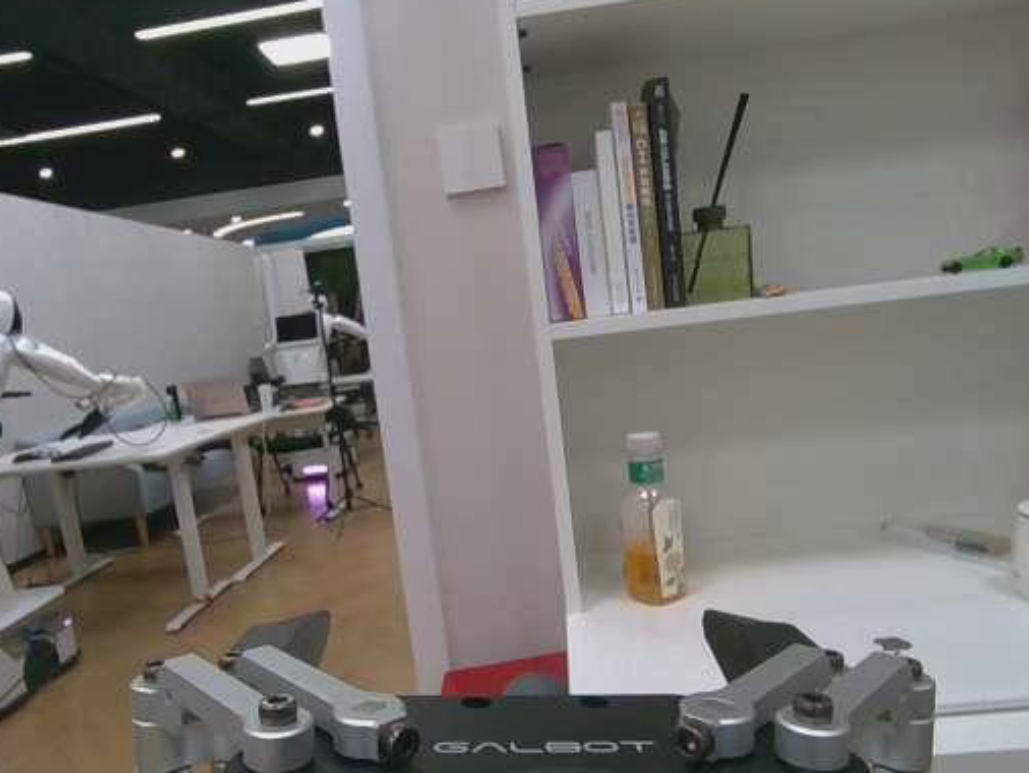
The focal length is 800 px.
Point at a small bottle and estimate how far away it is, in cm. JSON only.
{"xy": [651, 517], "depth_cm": 93.3}
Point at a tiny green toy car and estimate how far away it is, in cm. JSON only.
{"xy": [991, 257], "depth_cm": 90.8}
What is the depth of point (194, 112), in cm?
617.9
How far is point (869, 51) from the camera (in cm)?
103.9
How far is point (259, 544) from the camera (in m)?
4.031
